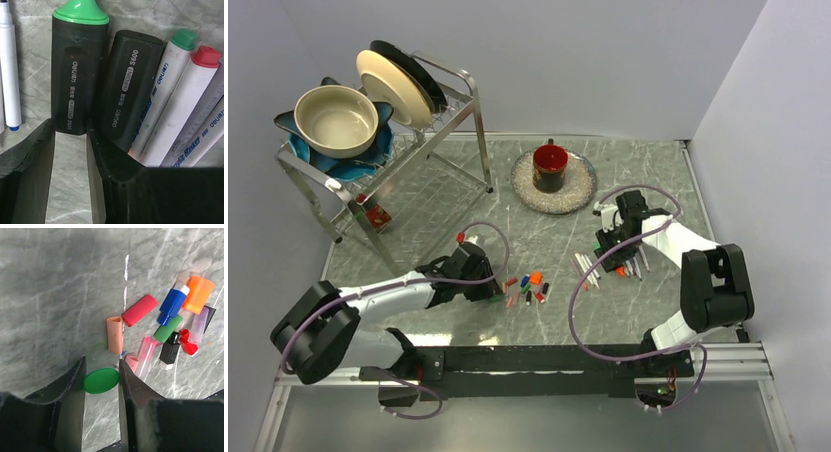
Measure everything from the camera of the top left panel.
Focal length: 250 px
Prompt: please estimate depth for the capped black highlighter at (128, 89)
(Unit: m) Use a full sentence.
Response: Measured from the camera, the capped black highlighter at (128, 89) is 0.133 m away.

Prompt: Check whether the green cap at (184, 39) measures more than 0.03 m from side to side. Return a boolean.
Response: False

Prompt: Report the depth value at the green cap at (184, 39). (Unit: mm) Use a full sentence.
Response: The z-distance from the camera to the green cap at (184, 39) is 120 mm.

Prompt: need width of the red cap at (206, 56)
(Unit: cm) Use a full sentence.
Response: The red cap at (206, 56) measures 1.2 cm across.

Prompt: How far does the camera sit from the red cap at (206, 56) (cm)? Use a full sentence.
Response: Measured from the camera, the red cap at (206, 56) is 11.3 cm away.

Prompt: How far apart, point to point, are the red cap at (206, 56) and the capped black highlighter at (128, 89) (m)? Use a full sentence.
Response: The distance of the red cap at (206, 56) from the capped black highlighter at (128, 89) is about 0.040 m.

